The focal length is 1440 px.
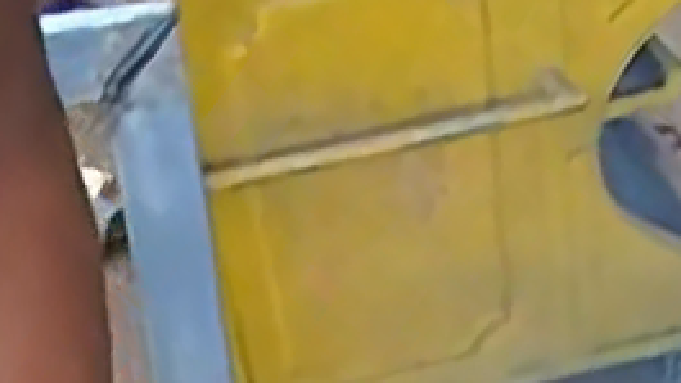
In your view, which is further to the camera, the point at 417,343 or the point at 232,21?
the point at 417,343

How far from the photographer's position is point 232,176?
52.29 inches

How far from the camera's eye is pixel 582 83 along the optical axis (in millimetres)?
1343

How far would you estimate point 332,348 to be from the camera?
1.476 metres

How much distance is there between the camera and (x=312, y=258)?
1.410 meters

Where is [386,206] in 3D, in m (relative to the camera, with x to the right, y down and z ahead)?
(0.045, 0.015, 1.398)

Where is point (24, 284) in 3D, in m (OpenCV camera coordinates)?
(-0.095, 0.028, 0.436)

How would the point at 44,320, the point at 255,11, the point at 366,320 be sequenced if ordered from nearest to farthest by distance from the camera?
the point at 44,320 < the point at 255,11 < the point at 366,320

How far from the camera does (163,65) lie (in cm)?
99.2

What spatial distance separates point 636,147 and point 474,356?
2.341ft

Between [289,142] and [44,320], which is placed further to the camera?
[289,142]

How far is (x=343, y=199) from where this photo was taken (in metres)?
1.378

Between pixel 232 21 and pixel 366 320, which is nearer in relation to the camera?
pixel 232 21

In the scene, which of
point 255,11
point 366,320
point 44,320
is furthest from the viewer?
point 366,320

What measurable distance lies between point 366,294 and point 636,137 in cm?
81.0

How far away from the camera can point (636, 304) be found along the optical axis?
1.547 metres

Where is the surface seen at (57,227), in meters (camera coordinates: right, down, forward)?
(-0.089, 0.011, 0.453)

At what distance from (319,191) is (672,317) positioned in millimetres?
442

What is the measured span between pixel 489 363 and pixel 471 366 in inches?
0.76

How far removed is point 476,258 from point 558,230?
8.9cm

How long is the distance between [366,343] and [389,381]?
0.061 metres

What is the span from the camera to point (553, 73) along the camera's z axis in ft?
4.379

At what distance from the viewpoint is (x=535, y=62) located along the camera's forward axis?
1.327 meters
